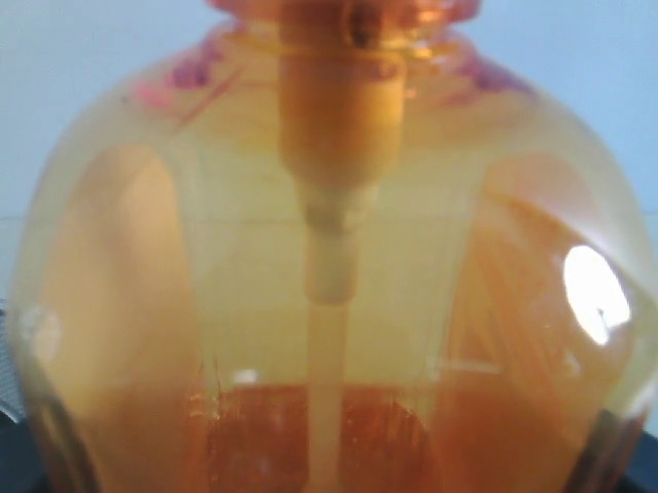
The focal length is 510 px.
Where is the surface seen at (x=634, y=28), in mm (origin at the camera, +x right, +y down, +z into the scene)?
(233, -150, 388)

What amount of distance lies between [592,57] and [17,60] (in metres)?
0.461

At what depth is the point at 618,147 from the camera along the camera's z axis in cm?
45.1

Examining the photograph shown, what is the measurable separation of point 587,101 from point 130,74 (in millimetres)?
378

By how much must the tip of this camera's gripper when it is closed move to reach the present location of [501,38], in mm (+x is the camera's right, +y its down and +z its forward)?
(133, -176, 271)

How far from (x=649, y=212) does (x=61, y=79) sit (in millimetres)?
507

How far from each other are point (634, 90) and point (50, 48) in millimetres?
461

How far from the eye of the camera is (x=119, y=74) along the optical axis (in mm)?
383

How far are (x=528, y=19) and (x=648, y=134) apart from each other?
0.150 m

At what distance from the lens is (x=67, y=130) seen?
0.405m

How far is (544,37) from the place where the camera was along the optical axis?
1.359 ft

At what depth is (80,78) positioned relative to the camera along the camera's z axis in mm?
382

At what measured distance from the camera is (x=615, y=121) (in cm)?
45.6

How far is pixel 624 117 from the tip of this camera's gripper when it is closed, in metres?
0.438

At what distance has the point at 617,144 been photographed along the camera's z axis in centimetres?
45.2

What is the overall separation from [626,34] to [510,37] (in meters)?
0.089

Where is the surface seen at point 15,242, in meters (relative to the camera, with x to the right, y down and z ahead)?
(-0.253, 0.014, 0.416)

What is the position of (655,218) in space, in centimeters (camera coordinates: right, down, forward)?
(29.2, -0.7, 45.7)

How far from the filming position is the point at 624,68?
16.96 inches

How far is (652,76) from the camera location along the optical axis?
1.358ft
